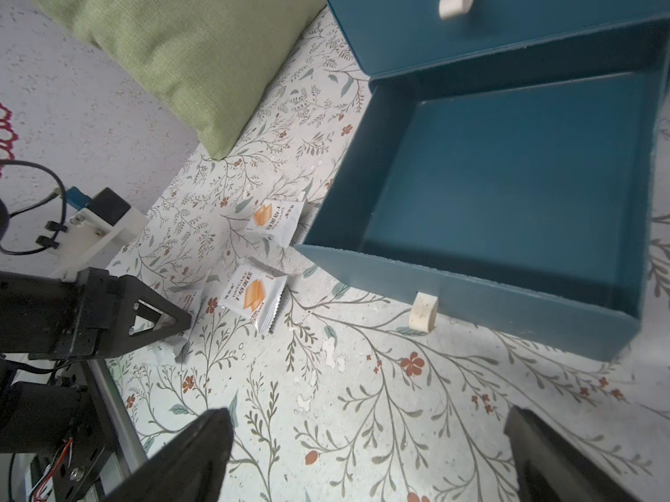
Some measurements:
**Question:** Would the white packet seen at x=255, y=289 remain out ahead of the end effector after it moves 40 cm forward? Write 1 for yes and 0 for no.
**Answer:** 0

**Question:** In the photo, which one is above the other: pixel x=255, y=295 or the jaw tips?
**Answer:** Pixel x=255, y=295 appears above the jaw tips in the photo.

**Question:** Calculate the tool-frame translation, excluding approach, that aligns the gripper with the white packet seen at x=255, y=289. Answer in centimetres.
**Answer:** Shift 11.3 cm left and 6.6 cm down.

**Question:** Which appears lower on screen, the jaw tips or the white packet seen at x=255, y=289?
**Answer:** In the image, the jaw tips appear lower than the white packet seen at x=255, y=289.

